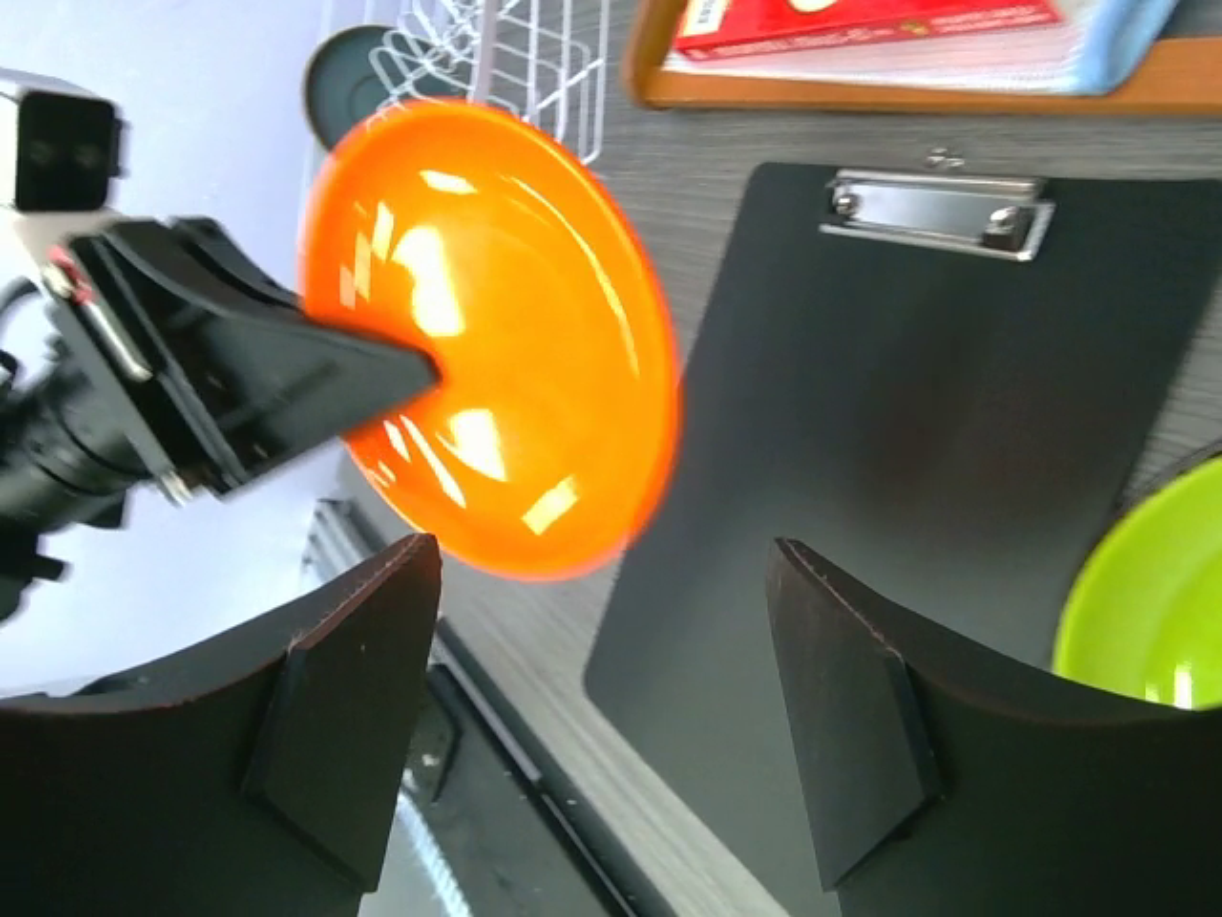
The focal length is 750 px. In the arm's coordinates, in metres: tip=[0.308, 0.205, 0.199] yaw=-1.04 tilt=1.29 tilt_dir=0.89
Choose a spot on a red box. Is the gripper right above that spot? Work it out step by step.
Red box: pixel (739, 33)
Spot straight below the gripper: (1003, 591)
Error right in the picture ≈ -0.066 m
Error up in the picture ≈ 0.255 m
Picture right, in the arm's axes = (cos(yaw), sin(yaw)) = (cos(-1.04), sin(-1.04)) = (0.506, -0.862)
Picture up, in the arm's axes = (-sin(yaw), cos(yaw)) = (0.862, 0.506)
Move = error right × picture right + error up × picture up = -0.066 × (0.506, -0.862) + 0.255 × (0.862, 0.506) = (0.186, 0.186) m
New position = tip + move = (0.308, 0.205) + (0.186, 0.186) = (0.494, 0.391) m
Length of the move = √(0.186² + 0.186²) = 0.263 m
Lined up (within 0.02 m)? 0.263 ≥ 0.02, so no
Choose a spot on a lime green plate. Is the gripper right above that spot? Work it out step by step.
Lime green plate: pixel (1138, 635)
Spot straight below the gripper: (1003, 591)
Error right in the picture ≈ 0.043 m
Error up in the picture ≈ -0.015 m
Picture right, in the arm's axes = (cos(yaw), sin(yaw)) = (cos(-1.04), sin(-1.04)) = (0.506, -0.862)
Picture up, in the arm's axes = (-sin(yaw), cos(yaw)) = (0.862, 0.506)
Move = error right × picture right + error up × picture up = 0.043 × (0.506, -0.862) + (-0.015) × (0.862, 0.506) = (0.009, -0.045) m
New position = tip + move = (0.308, 0.205) + (0.009, -0.045) = (0.317, 0.160) m
Length of the move = √(0.009² + (-0.045)²) = 0.046 m
Lined up (within 0.02 m)? 0.046 ≥ 0.02, so no
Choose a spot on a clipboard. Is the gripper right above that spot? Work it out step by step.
Clipboard: pixel (936, 358)
Spot straight below the gripper: (1003, 591)
Error right in the picture ≈ -0.013 m
Error up in the picture ≈ 0.090 m
Picture right, in the arm's axes = (cos(yaw), sin(yaw)) = (cos(-1.04), sin(-1.04)) = (0.506, -0.862)
Picture up, in the arm's axes = (-sin(yaw), cos(yaw)) = (0.862, 0.506)
Move = error right × picture right + error up × picture up = -0.013 × (0.506, -0.862) + 0.090 × (0.862, 0.506) = (0.071, 0.057) m
New position = tip + move = (0.308, 0.205) + (0.071, 0.057) = (0.379, 0.262) m
Length of the move = √(0.071² + 0.057²) = 0.091 m
Lined up (within 0.02 m)? 0.091 ≥ 0.02, so no
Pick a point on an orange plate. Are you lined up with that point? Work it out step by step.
Orange plate: pixel (464, 243)
Spot straight below the gripper: (1003, 591)
Error right in the picture ≈ -0.078 m
Error up in the picture ≈ 0.105 m
Picture right, in the arm's axes = (cos(yaw), sin(yaw)) = (cos(-1.04), sin(-1.04)) = (0.506, -0.862)
Picture up, in the arm's axes = (-sin(yaw), cos(yaw)) = (0.862, 0.506)
Move = error right × picture right + error up × picture up = -0.078 × (0.506, -0.862) + 0.105 × (0.862, 0.506) = (0.051, 0.120) m
New position = tip + move = (0.308, 0.205) + (0.051, 0.120) = (0.359, 0.325) m
Length of the move = √(0.051² + 0.120²) = 0.130 m
Lined up (within 0.02 m)? 0.130 ≥ 0.02, so no
